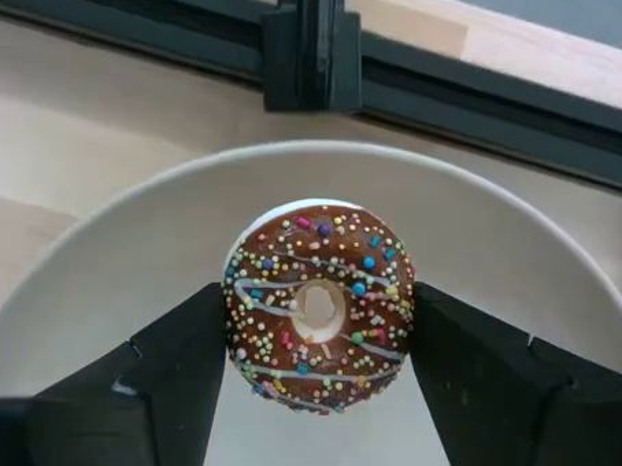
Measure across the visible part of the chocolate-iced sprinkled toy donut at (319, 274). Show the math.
Physical size ≈ 4.7 cm
Edge pixels: (312, 410), (323, 200)
Size in pixels = √((323 - 312)² + (410 - 200)²) = 210 px
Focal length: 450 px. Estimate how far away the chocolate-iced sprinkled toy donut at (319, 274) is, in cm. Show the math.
Depth = focal length · physical size / size in pixels = 450 · 4.7 / 210 = 10.1 cm
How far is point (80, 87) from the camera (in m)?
0.14
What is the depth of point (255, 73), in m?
0.12
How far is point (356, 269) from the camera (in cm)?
9.7
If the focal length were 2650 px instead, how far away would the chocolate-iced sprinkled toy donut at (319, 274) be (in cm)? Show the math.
Depth = focal length · physical size / size in pixels = 2650 · 4.7 / 210 = 59.3 cm
